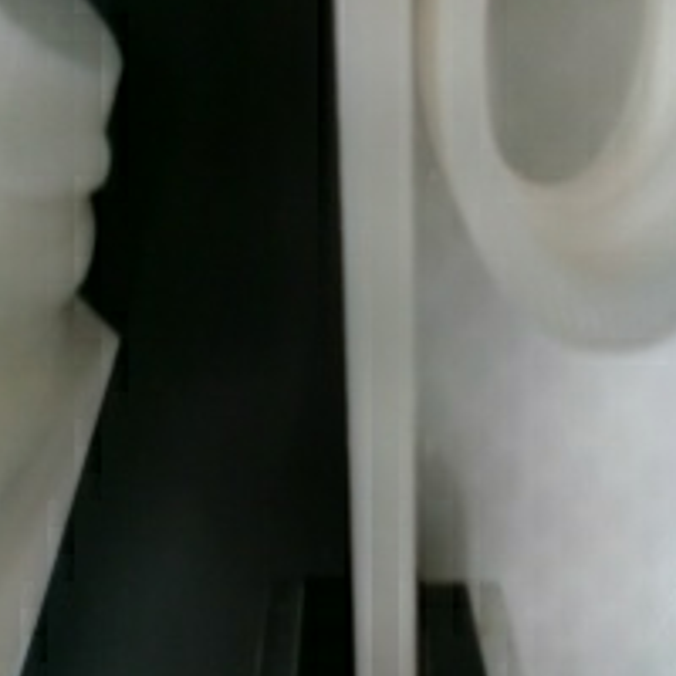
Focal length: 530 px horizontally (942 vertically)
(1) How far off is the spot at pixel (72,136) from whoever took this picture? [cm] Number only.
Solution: 6.3
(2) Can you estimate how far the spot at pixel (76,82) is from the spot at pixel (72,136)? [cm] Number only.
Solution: 0.4
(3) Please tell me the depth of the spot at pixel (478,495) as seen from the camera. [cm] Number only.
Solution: 7.3
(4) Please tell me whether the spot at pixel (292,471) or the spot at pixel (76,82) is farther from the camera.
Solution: spot at pixel (292,471)
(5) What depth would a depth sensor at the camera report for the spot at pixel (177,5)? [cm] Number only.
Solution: 7.8
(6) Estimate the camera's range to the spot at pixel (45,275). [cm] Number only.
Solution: 6.6
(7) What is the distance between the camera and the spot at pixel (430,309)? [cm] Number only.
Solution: 7.3
